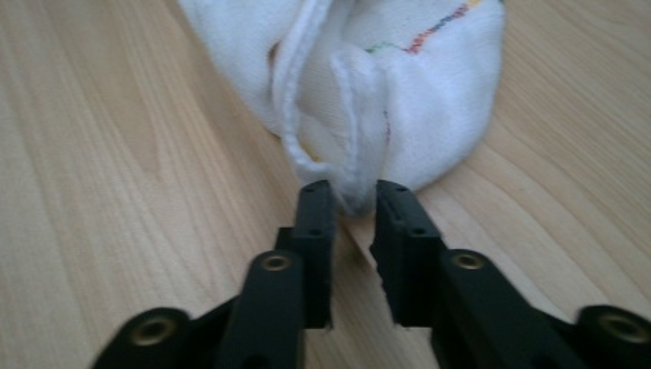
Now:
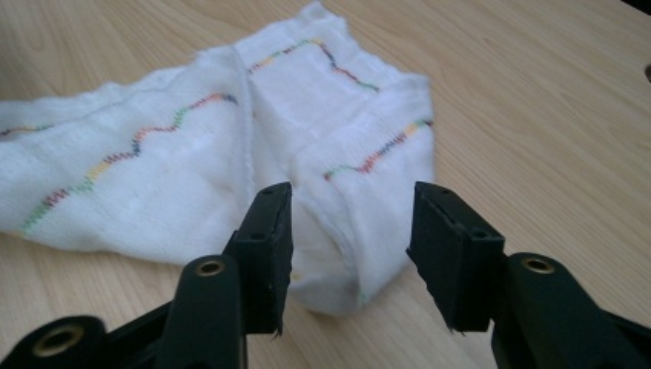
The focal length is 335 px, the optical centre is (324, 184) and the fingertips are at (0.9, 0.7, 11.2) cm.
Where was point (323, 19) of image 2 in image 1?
out of view
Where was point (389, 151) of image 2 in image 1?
[444, 26]
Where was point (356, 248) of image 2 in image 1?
[381, 143]
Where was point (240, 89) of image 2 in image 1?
out of view
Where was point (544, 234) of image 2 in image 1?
[640, 145]
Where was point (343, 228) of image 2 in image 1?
[369, 116]
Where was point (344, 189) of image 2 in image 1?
[387, 66]
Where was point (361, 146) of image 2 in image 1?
[409, 22]
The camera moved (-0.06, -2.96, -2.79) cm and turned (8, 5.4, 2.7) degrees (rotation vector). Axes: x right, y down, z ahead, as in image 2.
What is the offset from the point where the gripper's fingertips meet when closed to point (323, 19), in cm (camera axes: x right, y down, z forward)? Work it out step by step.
In image 1: out of view, so can't triangulate
Depth by eye ≈ 25.5 cm
Right of the camera = (x − centre x) × depth / focal length = (323 − 324) × 25.5 / 335 = -0.1 cm
Down from the camera = (y − centre y) × depth / focal length = (19 − 184) × 25.5 / 335 = -12.6 cm
Offset = (right, down, depth) − fingertips = (-0.1, -12.6, 25.5) − (0.9, 0.7, 11.2) = (-1.0, -13.3, 14.3) cm
Between the fingers? no
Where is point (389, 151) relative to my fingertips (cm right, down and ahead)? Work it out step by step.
In image 1: (444, 26)
Lens distortion: small
With the camera's turn undone = (444, 26) rotated by (-8, -5.4, -2.7) degrees = (398, 79)
Shift in y = 79 − 151 = -72 px
Pixels from centre = 79 − 184 = -105 px
Depth = (focal length × move down − pixels from centre × move ahead) / shift = (335 × (-2.96) − (-105) × (-2.79)) / (-72) = (-991.6 − 292.95) / (-72) = -1284.55 / (-72) = 17.8 cm
Right of the camera = (x − centre x) × depth / focal length = (389 − 324) × 17.8 / 335 = 3.5 cm
Down from the camera = (y − centre y) × depth / focal length = (151 − 184) × 17.8 / 335 = -1.8 cm
Offset = (right, down, depth) − fingertips = (3.5, -1.8, 17.8) − (0.9, 0.7, 11.2) = (2.6, -2.5, 6.6) cm
Between the fingers? no
